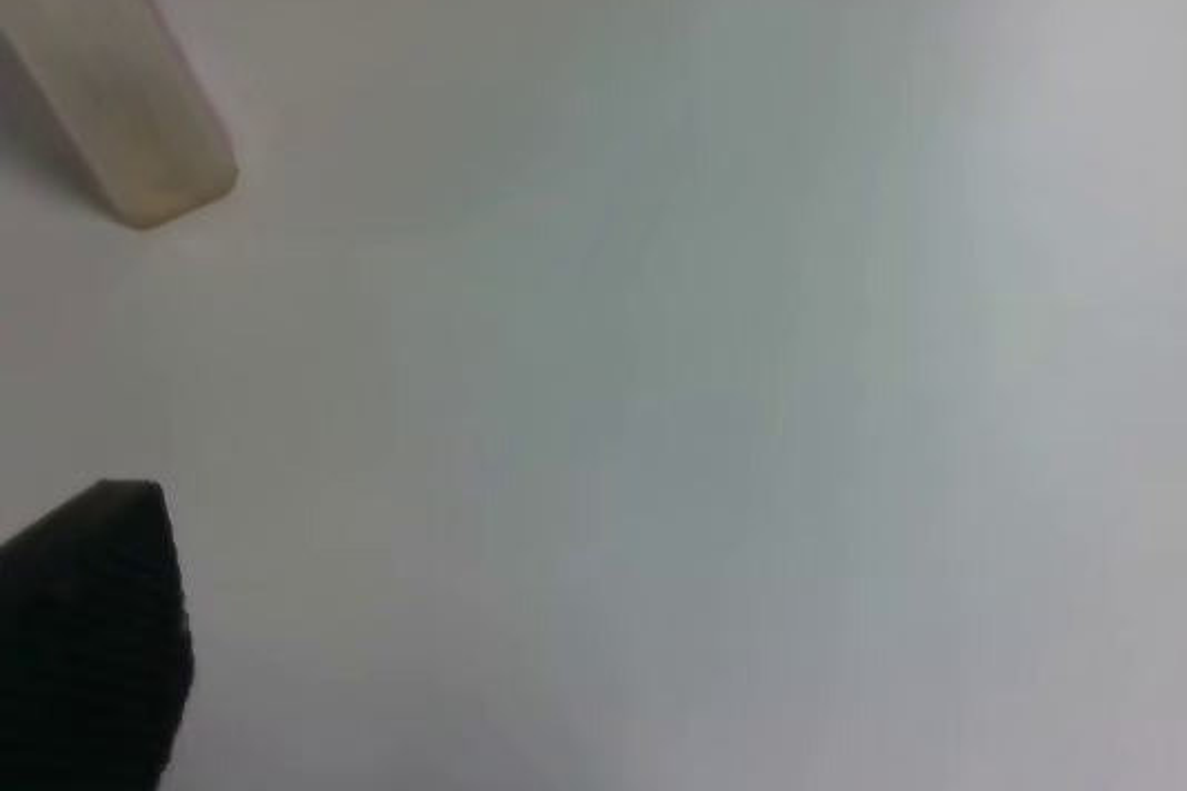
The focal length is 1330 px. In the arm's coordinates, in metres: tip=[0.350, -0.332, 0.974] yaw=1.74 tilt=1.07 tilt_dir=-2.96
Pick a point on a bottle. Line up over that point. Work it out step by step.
Bottle: at (81, 23)
Spot straight below the gripper: below the picture
Gap right in the picture ~ -0.210 m
Gap up in the picture ~ 0.289 m
Picture right, in the arm's axes = (cos(yaw), sin(yaw)) = (cos(1.74), sin(1.74)) = (-0.168, 0.986)
Picture up, in the arm's axes = (-sin(yaw), cos(yaw)) = (-0.986, -0.168)
Move = gap right * picture right + gap up * picture up = -0.210 * (-0.168, 0.986) + 0.289 * (-0.986, -0.168) = (-0.250, -0.256) m
Goal = tip + move = (0.350, -0.332) + (-0.250, -0.256) = (0.100, -0.588) m
Distance to move = sqrt((-0.250)**2 + (-0.256)**2) = 0.358 m
Lined up before moving (within 0.02 m)? 0.358 >= 0.02, so no
